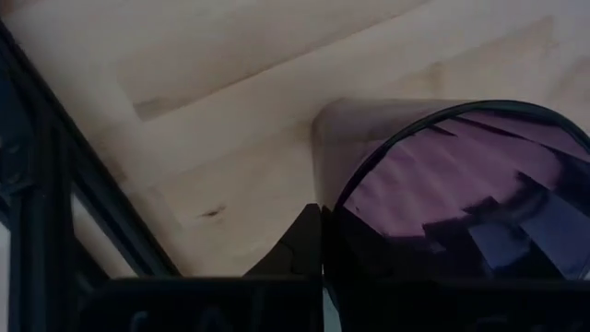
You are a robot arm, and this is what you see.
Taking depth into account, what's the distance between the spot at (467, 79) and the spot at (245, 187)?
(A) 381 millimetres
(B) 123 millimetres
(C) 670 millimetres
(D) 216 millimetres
D
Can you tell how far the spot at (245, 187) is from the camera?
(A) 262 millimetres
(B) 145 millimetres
A
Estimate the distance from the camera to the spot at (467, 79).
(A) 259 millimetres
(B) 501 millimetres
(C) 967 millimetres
A
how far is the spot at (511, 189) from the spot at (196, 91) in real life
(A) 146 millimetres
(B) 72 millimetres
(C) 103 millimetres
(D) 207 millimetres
D
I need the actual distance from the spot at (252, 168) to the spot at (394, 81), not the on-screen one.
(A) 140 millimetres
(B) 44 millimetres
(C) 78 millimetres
A
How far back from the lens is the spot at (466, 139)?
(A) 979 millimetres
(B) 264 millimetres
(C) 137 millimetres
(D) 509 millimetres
C
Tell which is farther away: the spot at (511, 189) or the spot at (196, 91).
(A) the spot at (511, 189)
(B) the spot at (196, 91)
B
